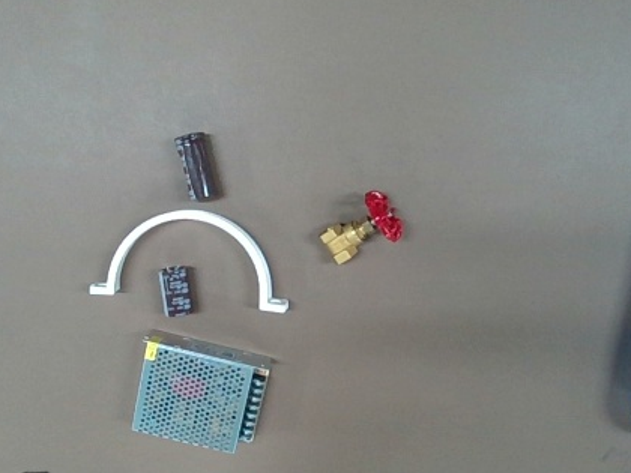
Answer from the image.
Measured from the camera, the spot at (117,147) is 568 mm away.
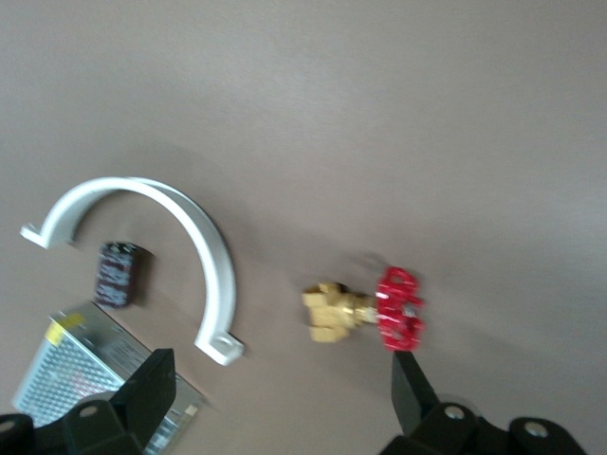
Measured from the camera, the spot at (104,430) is 94 mm away.
